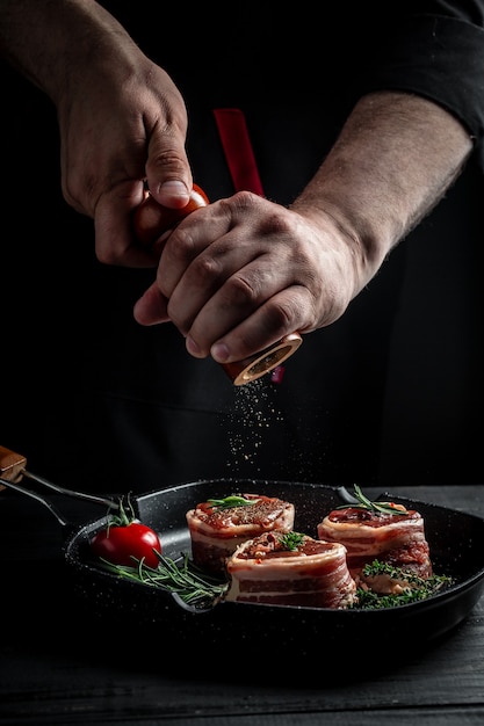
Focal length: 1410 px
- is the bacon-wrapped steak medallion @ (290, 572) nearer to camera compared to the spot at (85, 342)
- yes
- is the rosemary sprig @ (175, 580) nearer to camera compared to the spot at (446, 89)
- yes
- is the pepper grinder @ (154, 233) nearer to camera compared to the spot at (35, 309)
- yes
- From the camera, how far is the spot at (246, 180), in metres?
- Its depth is about 1.20 m.
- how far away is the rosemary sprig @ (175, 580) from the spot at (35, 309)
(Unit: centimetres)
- About 38 cm apart.
